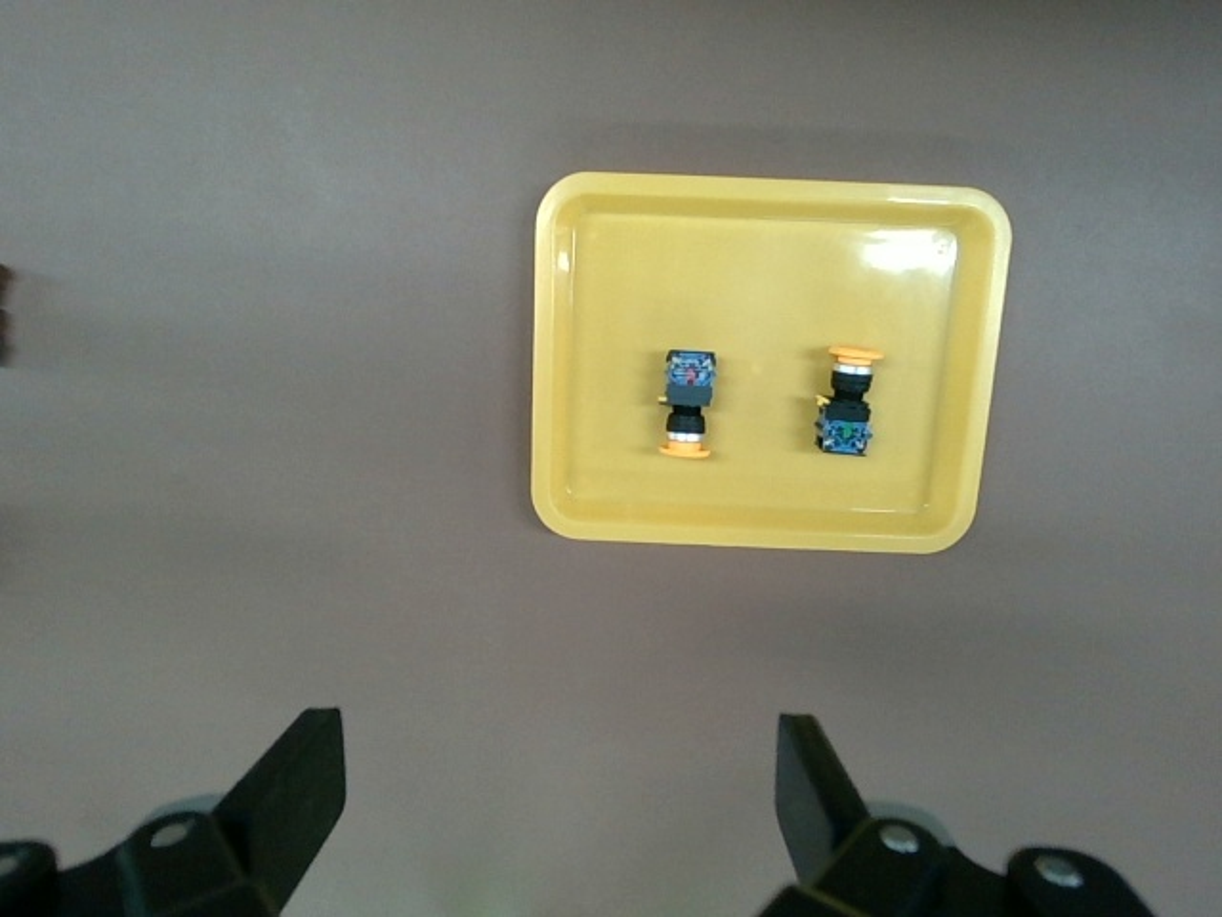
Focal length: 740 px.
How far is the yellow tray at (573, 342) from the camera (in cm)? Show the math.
Actual size: about 33.3 cm
Edge pixels: (533, 353), (993, 373)
Size in the image = sqrt((993 - 533)^2 + (373 - 353)^2) = 460 px
Depth = focal length * actual size / size in the image = 740 * 33.3 / 460 = 53.6 cm
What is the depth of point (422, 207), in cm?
54.3
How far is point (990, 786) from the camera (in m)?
0.617
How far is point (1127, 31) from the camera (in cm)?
51.1
